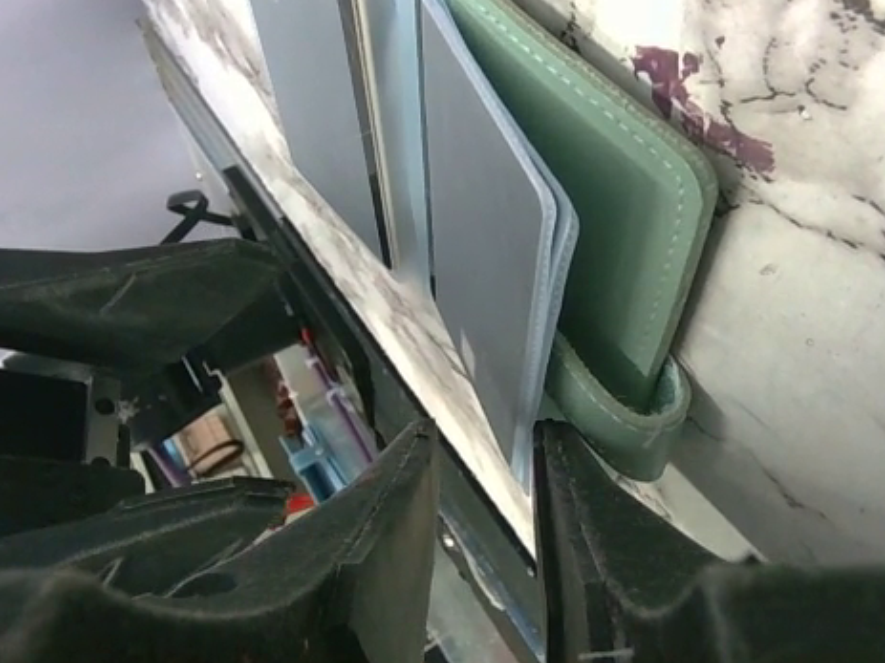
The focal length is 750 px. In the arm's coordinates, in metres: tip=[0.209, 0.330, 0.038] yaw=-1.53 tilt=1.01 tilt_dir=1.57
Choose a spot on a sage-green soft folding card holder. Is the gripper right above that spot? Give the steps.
Sage-green soft folding card holder: at (637, 180)
Where the gripper would land: (517, 421)
Gap right in the picture ≈ 0.015 m
Gap up in the picture ≈ 0.062 m
Picture right, in the arm's axes = (cos(yaw), sin(yaw)) = (cos(-1.53), sin(-1.53)) = (0.041, -0.999)
Picture up, in the arm's axes = (-sin(yaw), cos(yaw)) = (0.999, 0.041)
Move = gap right * picture right + gap up * picture up = 0.015 * (0.041, -0.999) + 0.062 * (0.999, 0.041) = (0.063, -0.012) m
Target = tip + move = (0.209, 0.330) + (0.063, -0.012) = (0.272, 0.318) m
Distance to move = sqrt(0.063^2 + (-0.012)^2) = 0.064 m
Lined up (within 0.02 m)? 0.064 >= 0.02, so no
